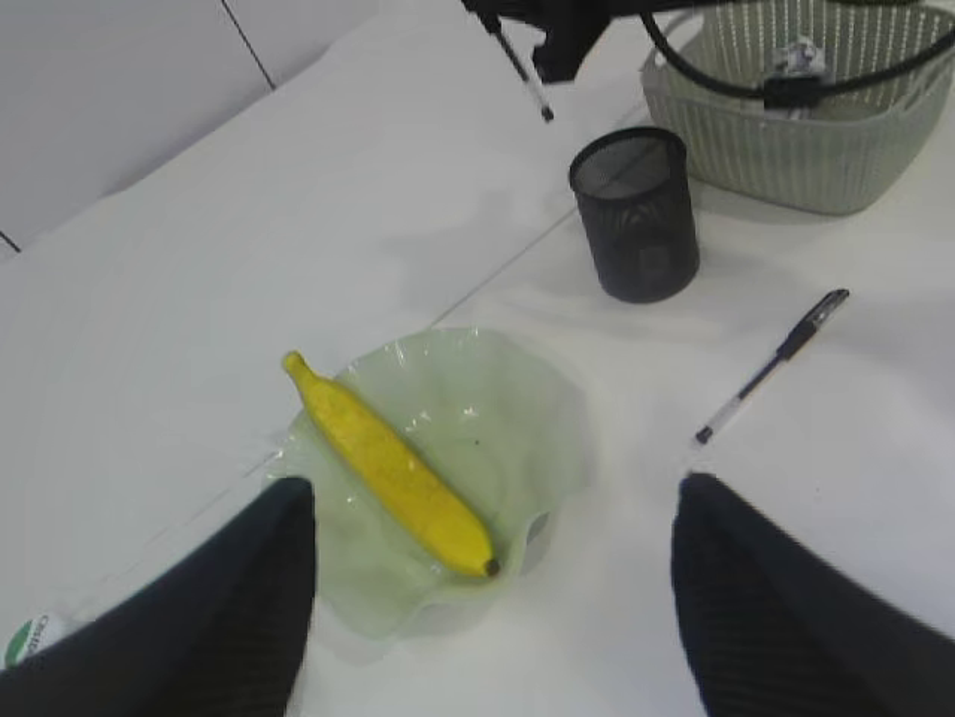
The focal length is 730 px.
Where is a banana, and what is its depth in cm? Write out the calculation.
Position in the image: (423, 504)
Opposite edges: (284, 361), (492, 575)
Apparent size = √((492 − 284)² + (575 − 361)²) = 298 px
Real size ≈ 19.6 cm
Depth = focal length × real size / apparent size = 730 × 19.6 / 298 = 48.0 cm
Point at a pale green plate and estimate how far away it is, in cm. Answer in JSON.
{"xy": [482, 407], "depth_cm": 54.1}
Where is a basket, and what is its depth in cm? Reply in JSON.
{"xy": [827, 163], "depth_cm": 53.0}
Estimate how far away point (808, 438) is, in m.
0.46
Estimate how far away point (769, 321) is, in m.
0.53
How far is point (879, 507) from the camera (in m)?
0.42
